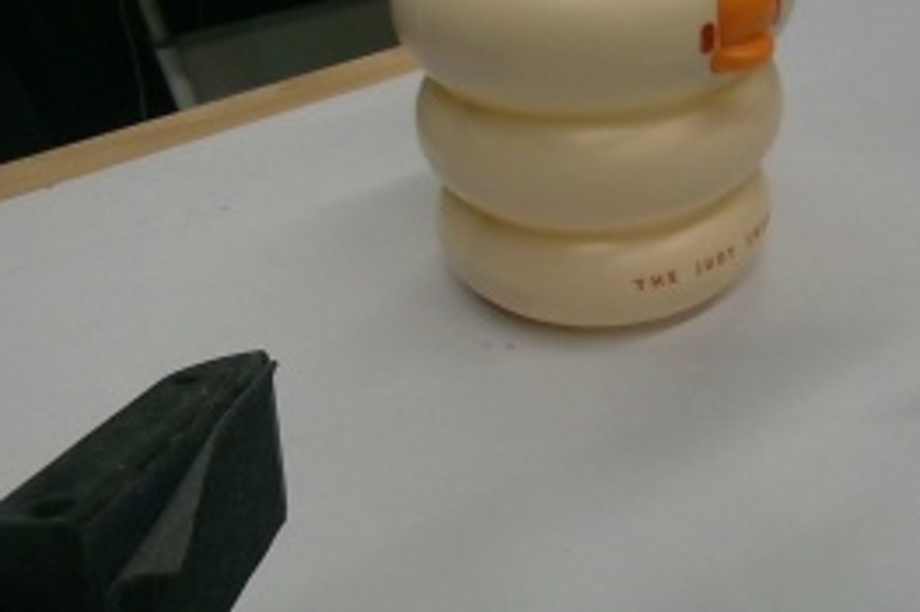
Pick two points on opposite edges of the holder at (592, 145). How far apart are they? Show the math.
Physical size ~ 9.4 cm
Edge pixels: (418, 131), (778, 131)
Size in the image = 778 - 418 = 360 px
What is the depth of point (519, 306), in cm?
21.4
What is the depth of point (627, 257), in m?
0.197
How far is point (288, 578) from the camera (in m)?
0.165
